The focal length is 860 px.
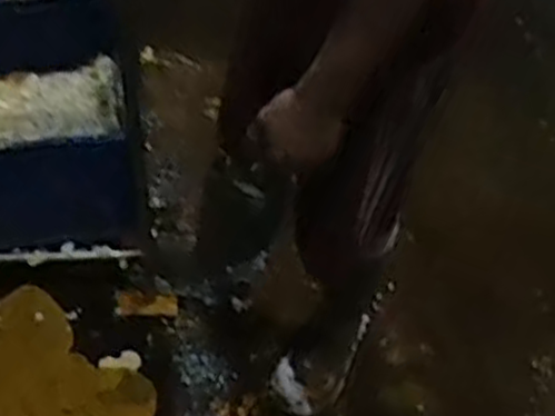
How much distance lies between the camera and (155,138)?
1991 millimetres

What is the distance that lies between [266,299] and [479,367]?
425 millimetres

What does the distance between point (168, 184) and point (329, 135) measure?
92.2 centimetres

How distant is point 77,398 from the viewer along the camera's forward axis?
149.3 centimetres

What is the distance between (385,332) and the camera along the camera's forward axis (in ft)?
5.56

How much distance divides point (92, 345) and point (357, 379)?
0.54 metres

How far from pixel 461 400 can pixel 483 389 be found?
0.162 ft

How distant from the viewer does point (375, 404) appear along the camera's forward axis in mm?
1623

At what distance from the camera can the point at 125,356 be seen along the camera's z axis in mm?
1610

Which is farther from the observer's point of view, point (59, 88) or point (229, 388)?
point (59, 88)

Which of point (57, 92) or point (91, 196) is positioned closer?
point (91, 196)

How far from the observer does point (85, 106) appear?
69.32 inches

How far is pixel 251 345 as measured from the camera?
69.14 inches

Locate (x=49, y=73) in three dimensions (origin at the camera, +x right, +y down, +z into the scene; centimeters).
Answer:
(-49.3, -29.1, 181.4)

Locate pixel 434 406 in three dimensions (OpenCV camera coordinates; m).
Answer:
(0.292, 0.373, 1.649)

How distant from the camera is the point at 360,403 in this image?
1.61 m

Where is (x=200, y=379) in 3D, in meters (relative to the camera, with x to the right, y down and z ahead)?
(-0.144, 0.322, 1.595)

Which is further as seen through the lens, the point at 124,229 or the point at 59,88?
the point at 59,88

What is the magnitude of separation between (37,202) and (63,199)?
0.06m

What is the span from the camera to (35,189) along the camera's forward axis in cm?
150.1

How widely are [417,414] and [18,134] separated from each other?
94.3cm
